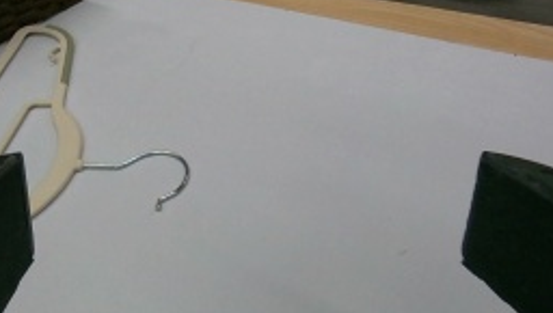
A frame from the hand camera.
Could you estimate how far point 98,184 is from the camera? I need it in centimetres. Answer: 30.0
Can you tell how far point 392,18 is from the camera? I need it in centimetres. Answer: 48.7
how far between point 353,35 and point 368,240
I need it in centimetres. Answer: 22.2
